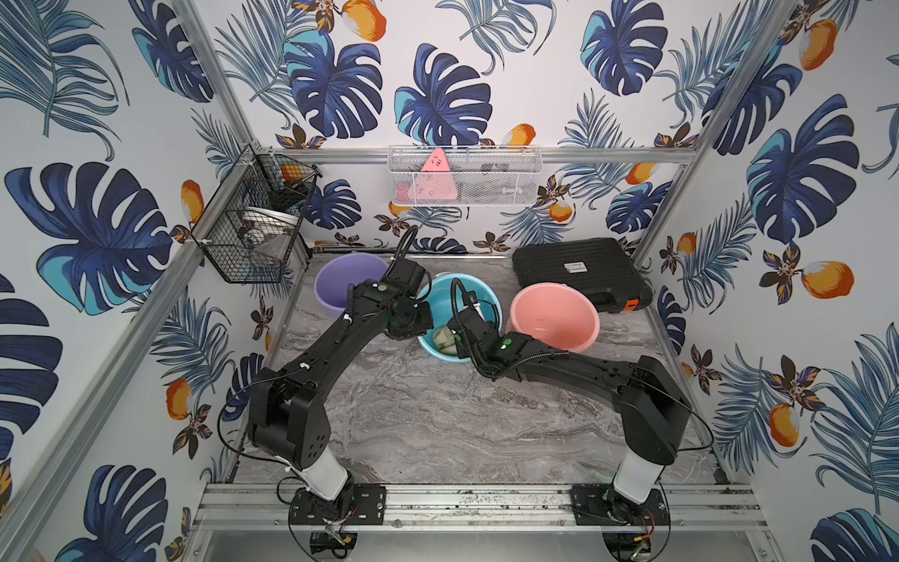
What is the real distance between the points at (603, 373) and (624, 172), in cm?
74.6
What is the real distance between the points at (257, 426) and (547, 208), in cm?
96.9
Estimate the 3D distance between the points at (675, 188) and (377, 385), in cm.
102.0
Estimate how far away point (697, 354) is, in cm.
96.3
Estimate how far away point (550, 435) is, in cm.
86.2
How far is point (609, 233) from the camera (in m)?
1.20
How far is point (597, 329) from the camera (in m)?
0.84
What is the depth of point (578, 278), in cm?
110.7
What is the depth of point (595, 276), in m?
1.09
